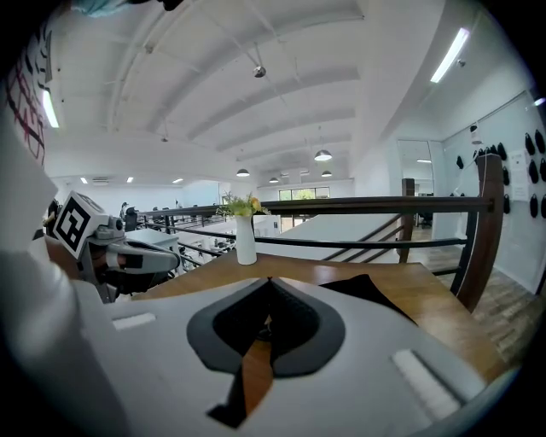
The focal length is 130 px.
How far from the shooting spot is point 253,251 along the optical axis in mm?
618

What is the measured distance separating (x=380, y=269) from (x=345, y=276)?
169mm

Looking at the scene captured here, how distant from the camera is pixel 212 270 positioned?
1.816 feet

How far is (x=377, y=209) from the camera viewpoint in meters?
0.54

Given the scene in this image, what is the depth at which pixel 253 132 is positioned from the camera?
4057 mm

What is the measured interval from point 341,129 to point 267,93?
8.737 feet

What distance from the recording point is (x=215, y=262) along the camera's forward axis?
0.65 m

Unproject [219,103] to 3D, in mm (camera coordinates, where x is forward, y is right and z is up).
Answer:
(2689, -1345, 2935)

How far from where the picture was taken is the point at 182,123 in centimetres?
295.4

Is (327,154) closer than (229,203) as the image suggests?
No

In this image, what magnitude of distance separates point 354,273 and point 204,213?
1.18 m

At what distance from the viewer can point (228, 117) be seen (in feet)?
10.62

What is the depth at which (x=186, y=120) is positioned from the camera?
9.587 ft

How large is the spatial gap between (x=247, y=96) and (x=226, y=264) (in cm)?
384.6

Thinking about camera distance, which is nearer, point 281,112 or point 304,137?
point 281,112

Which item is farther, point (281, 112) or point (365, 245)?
point (281, 112)

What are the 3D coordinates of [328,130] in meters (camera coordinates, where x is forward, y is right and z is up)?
(3.705, 1.978, 2.835)
